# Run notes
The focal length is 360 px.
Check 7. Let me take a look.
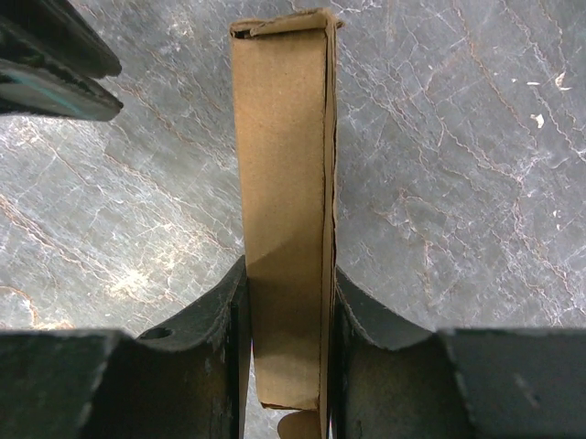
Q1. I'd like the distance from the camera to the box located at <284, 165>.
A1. 9.7 centimetres

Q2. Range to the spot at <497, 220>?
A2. 23.3 centimetres

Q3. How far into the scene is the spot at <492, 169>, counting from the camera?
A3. 22.3 centimetres

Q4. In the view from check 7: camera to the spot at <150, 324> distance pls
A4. 21.8 centimetres

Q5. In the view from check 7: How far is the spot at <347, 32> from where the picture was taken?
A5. 19.0 centimetres

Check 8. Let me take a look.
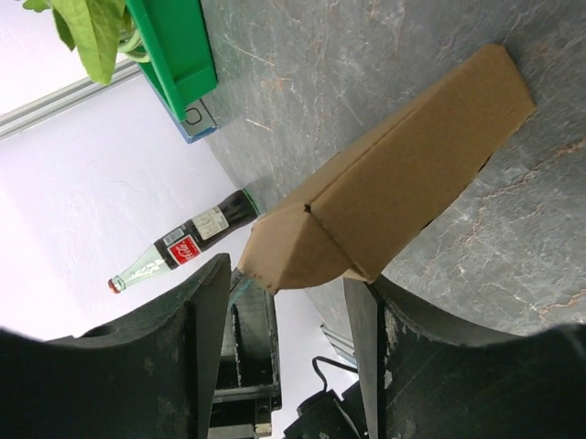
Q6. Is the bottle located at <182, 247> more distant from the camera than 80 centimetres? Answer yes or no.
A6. no

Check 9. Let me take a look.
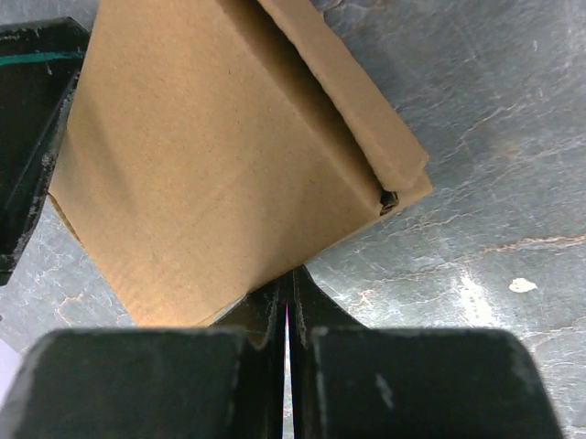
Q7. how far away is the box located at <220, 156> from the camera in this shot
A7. 8.9 centimetres

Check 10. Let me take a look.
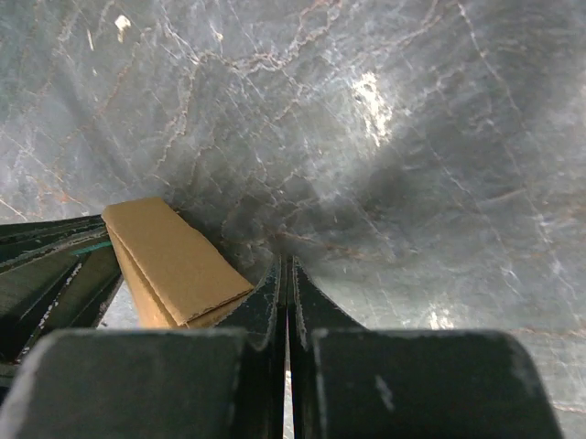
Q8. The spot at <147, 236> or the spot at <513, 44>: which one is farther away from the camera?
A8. the spot at <147, 236>

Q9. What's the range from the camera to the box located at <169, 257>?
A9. 13.9 centimetres

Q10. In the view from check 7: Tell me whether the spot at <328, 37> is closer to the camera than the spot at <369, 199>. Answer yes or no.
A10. yes

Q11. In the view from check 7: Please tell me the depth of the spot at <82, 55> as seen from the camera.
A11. 11.0 centimetres

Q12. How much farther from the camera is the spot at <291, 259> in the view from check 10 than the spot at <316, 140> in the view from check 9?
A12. 7.9 centimetres

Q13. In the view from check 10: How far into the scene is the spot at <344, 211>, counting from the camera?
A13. 12.8 centimetres

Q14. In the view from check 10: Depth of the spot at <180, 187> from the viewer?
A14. 16.6 centimetres

